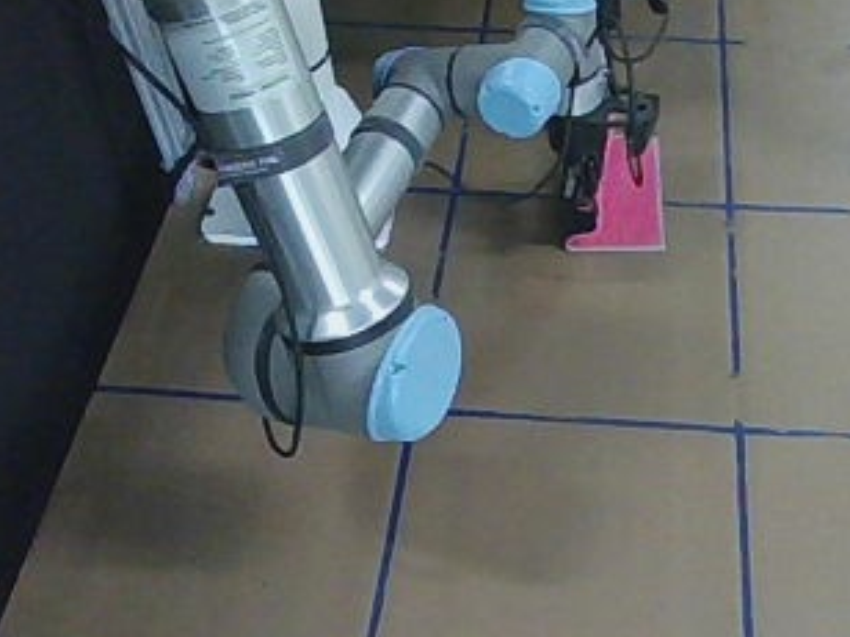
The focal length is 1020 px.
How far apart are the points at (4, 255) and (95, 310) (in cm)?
26.2
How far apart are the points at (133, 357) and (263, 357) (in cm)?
51.8
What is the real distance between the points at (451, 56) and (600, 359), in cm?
41.2
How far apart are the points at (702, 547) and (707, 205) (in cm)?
57.0
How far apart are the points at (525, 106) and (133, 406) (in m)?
0.614
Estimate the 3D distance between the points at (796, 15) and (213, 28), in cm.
135.8
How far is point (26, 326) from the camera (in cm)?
127.5
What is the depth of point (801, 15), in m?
1.755
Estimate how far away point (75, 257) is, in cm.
140.0
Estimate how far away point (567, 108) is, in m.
1.172
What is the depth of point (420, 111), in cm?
107.6
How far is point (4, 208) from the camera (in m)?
1.193
